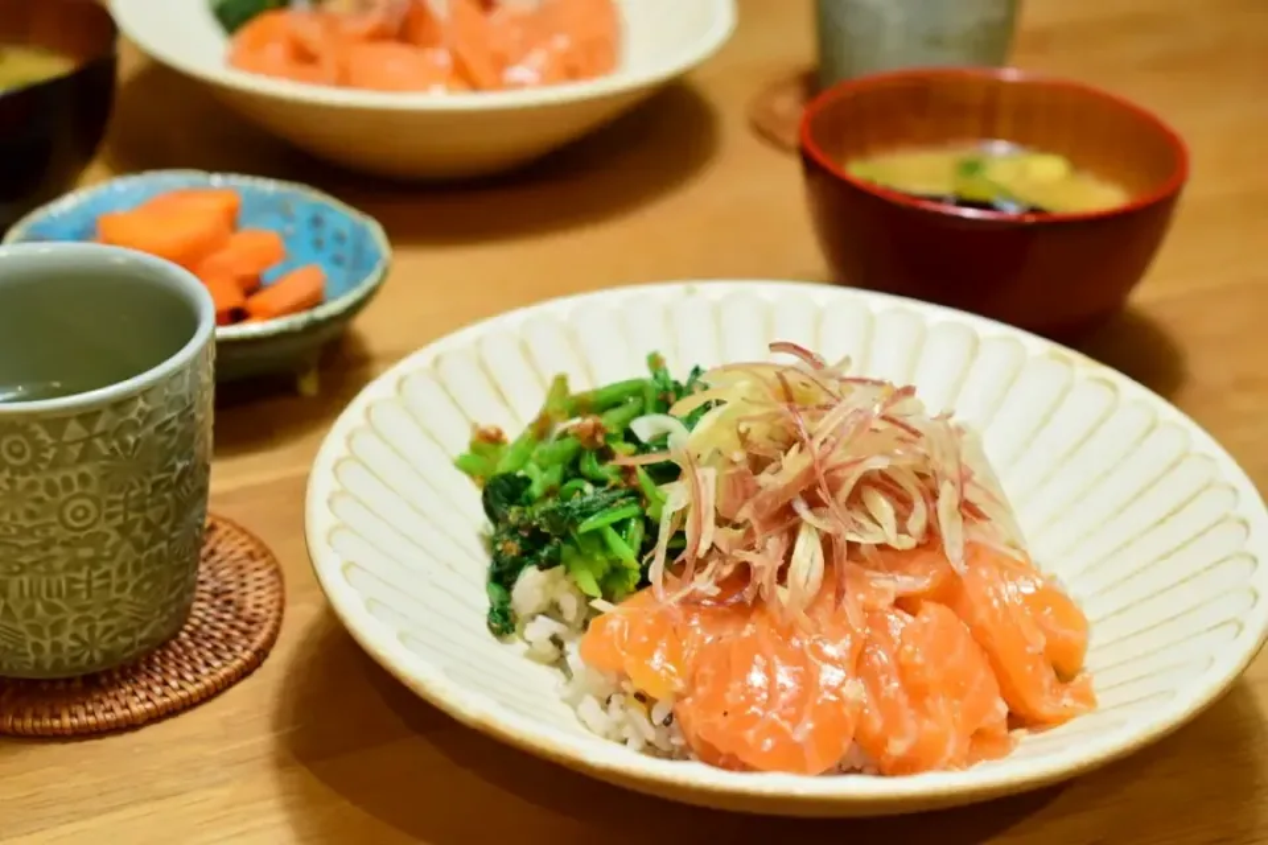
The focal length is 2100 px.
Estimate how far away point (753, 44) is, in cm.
88.1
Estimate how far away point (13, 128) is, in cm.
62.4
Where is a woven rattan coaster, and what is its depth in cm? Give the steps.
Location: (782, 108)
Edge pixels: (766, 139), (803, 70)
Span in pixels = sqrt((803 - 766)**2 + (139 - 70)**2) = 78 px
Real span ~ 3.0 cm
Distance = focal length * real span / span in pixels = 2100 * 3.0 / 78 = 80.8 cm
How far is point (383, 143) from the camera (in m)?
0.685
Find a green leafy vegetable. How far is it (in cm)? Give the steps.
Location: (577, 489)
Edge pixels: (490, 629), (662, 359)
Span in pixels = sqrt((662 - 490)**2 + (629 - 359)**2) = 320 px
Real span ~ 7.8 cm
Distance = focal length * real span / span in pixels = 2100 * 7.8 / 320 = 51.2 cm
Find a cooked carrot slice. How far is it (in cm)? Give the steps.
Location: (167, 233)
Edge pixels: (97, 229), (227, 236)
Span in pixels = sqrt((227 - 97)**2 + (236 - 229)**2) = 130 px
Real span ~ 3.7 cm
Distance = focal length * real span / span in pixels = 2100 * 3.7 / 130 = 59.8 cm
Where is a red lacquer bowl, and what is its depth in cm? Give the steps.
Location: (991, 242)
Edge pixels: (803, 165), (1168, 221)
Span in pixels = sqrt((1168 - 803)**2 + (221 - 165)**2) = 369 px
Real span ~ 10.7 cm
Distance = focal length * real span / span in pixels = 2100 * 10.7 / 369 = 60.9 cm
